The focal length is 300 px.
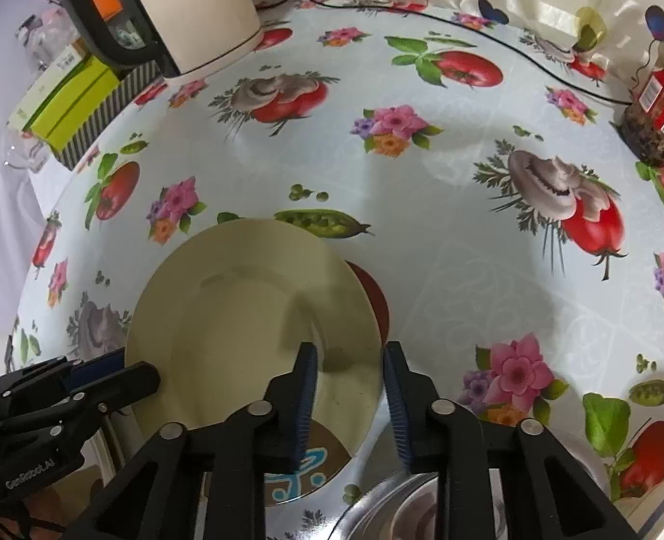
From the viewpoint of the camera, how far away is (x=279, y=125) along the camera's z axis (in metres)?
0.203

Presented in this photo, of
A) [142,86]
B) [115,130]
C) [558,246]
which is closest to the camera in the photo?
[558,246]

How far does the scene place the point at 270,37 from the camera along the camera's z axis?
11.01 inches

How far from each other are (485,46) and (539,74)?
0.065 m

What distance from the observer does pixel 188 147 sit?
8.59 inches

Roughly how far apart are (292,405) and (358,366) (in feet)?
0.148

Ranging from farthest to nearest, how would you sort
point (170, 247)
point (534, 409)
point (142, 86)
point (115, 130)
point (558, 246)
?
1. point (142, 86)
2. point (115, 130)
3. point (170, 247)
4. point (558, 246)
5. point (534, 409)

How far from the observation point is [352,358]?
0.121 metres

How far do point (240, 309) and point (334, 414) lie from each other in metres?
0.072

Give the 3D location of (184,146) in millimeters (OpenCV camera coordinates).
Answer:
(-131, -108, 221)

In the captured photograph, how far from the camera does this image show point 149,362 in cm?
14.2

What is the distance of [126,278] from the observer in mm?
185

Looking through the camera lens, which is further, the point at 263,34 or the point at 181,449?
the point at 263,34

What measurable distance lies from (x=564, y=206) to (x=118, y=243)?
1.085 ft

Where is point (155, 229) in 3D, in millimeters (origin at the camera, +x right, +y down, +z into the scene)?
(-133, -31, 193)

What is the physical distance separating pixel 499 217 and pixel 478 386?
0.305 feet

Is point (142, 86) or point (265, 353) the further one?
point (142, 86)

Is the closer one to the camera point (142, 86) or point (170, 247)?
point (170, 247)

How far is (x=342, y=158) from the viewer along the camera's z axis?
0.591 feet

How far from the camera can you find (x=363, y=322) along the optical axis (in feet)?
0.407

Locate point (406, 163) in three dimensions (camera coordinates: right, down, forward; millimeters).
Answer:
(45, -66, 170)

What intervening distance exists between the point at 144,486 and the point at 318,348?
9.4 centimetres

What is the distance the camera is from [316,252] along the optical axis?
0.459 feet
